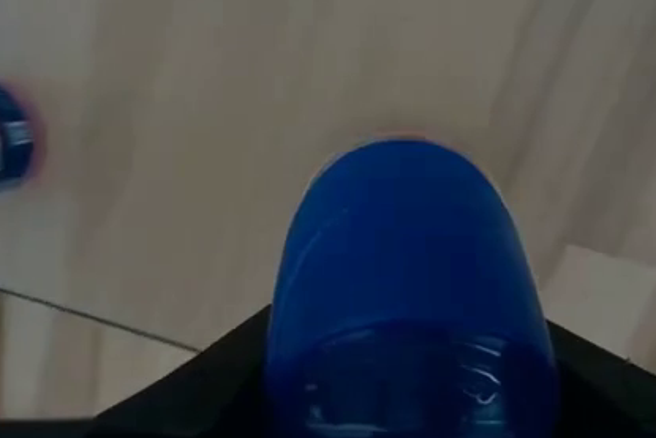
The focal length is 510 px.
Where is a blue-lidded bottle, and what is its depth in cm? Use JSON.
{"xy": [410, 370], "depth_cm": 6.6}
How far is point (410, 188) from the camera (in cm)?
8.5
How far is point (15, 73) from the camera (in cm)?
16.2
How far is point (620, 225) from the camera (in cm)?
20.2
